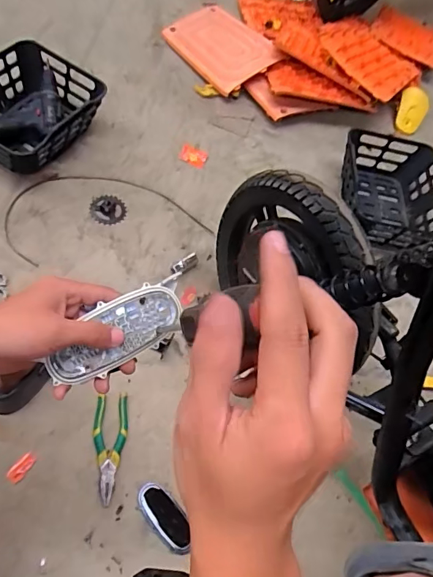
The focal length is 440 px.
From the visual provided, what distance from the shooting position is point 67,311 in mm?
374

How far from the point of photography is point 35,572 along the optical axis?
67.1 centimetres

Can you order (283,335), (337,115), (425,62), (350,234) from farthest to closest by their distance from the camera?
(425,62) > (337,115) > (350,234) > (283,335)

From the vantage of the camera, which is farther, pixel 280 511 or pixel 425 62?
pixel 425 62

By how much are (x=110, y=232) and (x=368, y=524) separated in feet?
2.655

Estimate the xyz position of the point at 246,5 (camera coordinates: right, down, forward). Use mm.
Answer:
(99, -985, 1635)

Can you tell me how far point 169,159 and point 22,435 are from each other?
30.39 inches

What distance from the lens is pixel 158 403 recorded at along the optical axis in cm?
83.9

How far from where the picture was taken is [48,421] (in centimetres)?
79.3

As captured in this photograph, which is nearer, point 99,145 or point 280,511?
point 280,511

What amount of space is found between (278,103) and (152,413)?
93.2cm

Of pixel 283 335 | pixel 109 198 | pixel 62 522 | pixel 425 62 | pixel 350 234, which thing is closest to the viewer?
pixel 283 335

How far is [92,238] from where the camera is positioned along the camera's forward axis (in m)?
1.015

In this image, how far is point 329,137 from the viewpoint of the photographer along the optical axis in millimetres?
1360

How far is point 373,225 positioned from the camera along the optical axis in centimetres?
107.3

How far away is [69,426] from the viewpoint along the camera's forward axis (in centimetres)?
79.0

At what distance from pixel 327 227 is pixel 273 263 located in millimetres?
485

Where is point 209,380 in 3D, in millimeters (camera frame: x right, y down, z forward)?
(-3, 41, 192)

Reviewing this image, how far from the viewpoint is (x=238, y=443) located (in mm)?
184

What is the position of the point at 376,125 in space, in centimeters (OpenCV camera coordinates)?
(50.0, -50.9, 147.4)

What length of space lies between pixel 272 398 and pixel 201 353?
0.120 feet

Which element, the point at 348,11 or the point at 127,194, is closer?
the point at 127,194

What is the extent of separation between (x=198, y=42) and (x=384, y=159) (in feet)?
2.203
